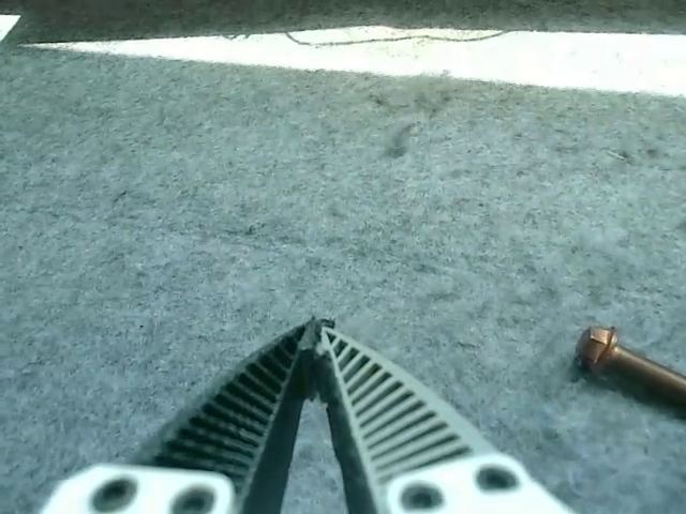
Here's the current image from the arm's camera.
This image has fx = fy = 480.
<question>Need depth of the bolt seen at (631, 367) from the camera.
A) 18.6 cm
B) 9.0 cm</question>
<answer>A</answer>
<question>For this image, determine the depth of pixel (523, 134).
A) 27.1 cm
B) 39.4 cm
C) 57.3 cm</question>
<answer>A</answer>
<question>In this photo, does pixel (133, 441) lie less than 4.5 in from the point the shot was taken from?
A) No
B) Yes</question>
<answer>A</answer>
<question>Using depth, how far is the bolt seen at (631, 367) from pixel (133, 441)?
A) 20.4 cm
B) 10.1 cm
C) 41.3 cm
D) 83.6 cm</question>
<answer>A</answer>
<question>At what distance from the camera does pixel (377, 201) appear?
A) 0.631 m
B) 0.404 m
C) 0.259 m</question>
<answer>C</answer>
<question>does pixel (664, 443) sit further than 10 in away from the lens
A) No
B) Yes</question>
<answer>A</answer>
